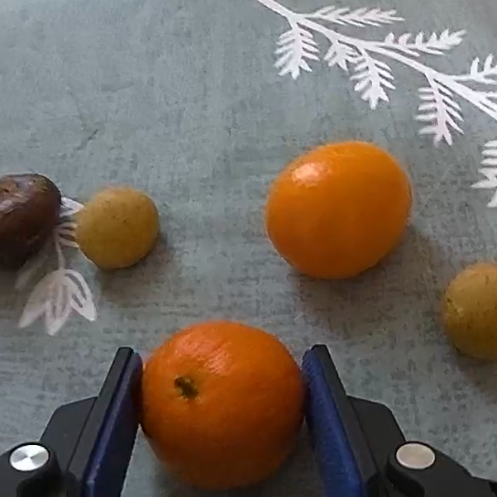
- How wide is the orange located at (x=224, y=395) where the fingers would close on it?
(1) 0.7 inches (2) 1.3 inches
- (2) 1.3 inches
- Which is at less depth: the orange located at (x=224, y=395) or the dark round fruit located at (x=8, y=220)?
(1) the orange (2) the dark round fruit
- (1) the orange
